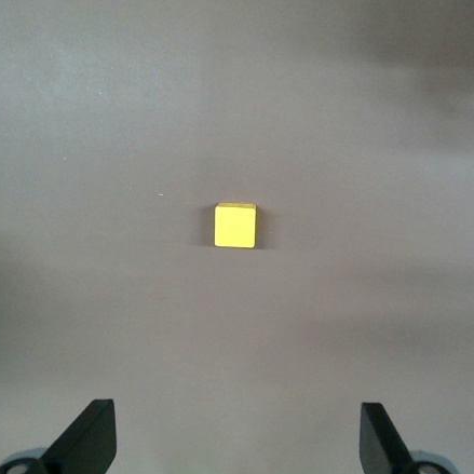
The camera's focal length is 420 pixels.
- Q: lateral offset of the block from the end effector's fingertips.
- Left 2.7 cm.
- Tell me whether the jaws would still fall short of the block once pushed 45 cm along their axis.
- Nope.
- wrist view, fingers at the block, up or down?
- Up.
